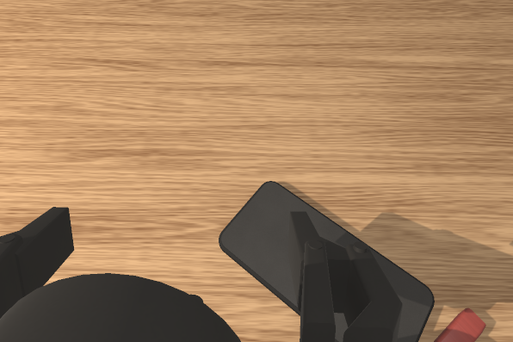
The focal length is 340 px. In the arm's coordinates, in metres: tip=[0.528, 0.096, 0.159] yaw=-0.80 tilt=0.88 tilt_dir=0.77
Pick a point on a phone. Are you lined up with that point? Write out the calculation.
Phone: pixel (268, 260)
Spot straight below the gripper: (204, 287)
Gap right in the image ≈ 0.046 m
Gap up in the image ≈ 0.017 m
Image right, in the arm's axes = (cos(yaw), sin(yaw)) = (cos(-0.80), sin(-0.80)) = (0.697, -0.717)
Image up, in the arm's axes = (-sin(yaw), cos(yaw)) = (0.717, 0.697)
Move = gap right × image right + gap up × image up = 0.046 × (0.697, -0.717) + 0.017 × (0.717, 0.697) = (0.044, -0.021) m
New position = tip + move = (0.528, 0.096) + (0.044, -0.021) = (0.572, 0.075) m
Length of the move = √(0.044² + (-0.021)²) = 0.049 m
Lined up (within 0.02 m)? 0.049 ≥ 0.02, so no
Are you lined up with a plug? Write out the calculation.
Plug: pixel (463, 328)
Spot straight below the gripper: (204, 287)
Gap right in the image ≈ 0.167 m
Gap up in the image ≈ -0.023 m
Image right, in the arm's axes = (cos(yaw), sin(yaw)) = (cos(-0.80), sin(-0.80)) = (0.697, -0.717)
Image up, in the arm's axes = (-sin(yaw), cos(yaw)) = (0.717, 0.697)
Move = gap right × image right + gap up × image up = 0.167 × (0.697, -0.717) + (-0.023) × (0.717, 0.697) = (0.100, -0.136) m
New position = tip + move = (0.528, 0.096) + (0.100, -0.136) = (0.628, -0.040) m
Length of the move = √(0.100² + (-0.136)²) = 0.169 m
Lined up (within 0.02 m)? 0.169 ≥ 0.02, so no
